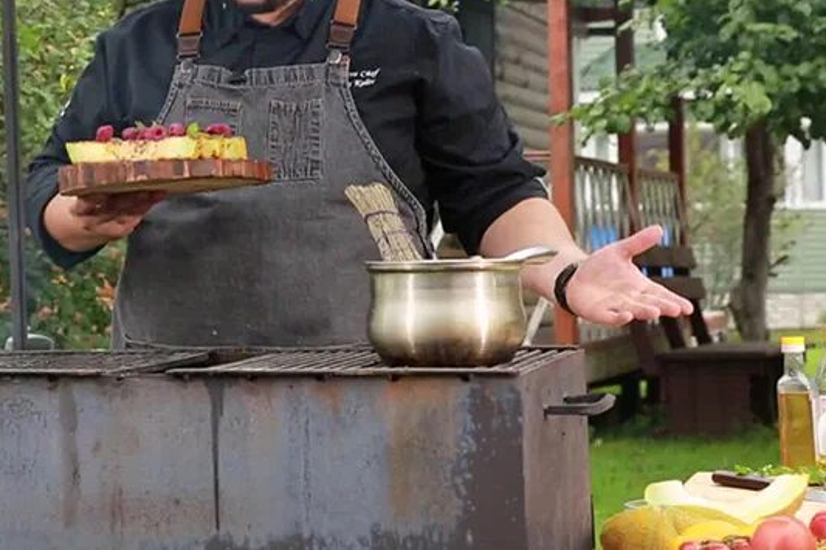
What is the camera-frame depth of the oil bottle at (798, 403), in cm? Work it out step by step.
Opposite edges: (795, 336), (796, 470)
Actual span across the line of sight: about 28.4 cm
Apparent span = sqrt((796 - 795)^2 + (470 - 336)^2) = 134 px
Focal length: about 1840 px
Distance from the camera = focal length * actual span / apparent span = 1840 * 28.4 / 134 = 390.0 cm
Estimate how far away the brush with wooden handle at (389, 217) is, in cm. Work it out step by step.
Opposite edges: (365, 184), (408, 260)
Actual span across the line of sight: about 13.1 cm
Apparent span = sqrt((408 - 365)^2 + (260 - 184)^2) = 87 px
Distance from the camera = focal length * actual span / apparent span = 1840 * 13.1 / 87 = 277.1 cm
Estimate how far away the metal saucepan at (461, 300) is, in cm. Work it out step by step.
Opposite edges: (366, 270), (554, 253)
Actual span across the line of sight: about 22.6 cm
Apparent span = sqrt((554 - 366)^2 + (270 - 253)^2) = 189 px
Distance from the camera = focal length * actual span / apparent span = 1840 * 22.6 / 189 = 220.0 cm
